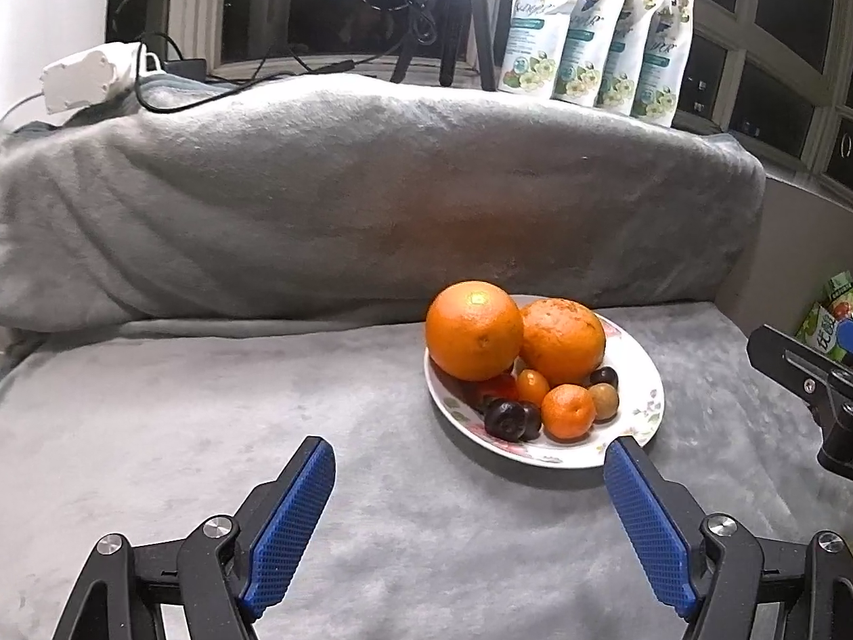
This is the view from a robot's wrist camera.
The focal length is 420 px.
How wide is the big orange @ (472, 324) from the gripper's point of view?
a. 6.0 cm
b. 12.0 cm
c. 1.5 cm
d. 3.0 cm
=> a
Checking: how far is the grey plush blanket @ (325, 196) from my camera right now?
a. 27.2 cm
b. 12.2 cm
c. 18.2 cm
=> a
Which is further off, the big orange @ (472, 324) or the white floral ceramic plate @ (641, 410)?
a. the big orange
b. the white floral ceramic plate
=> b
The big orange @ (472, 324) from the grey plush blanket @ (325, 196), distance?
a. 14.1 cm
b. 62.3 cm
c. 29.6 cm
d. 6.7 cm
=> a
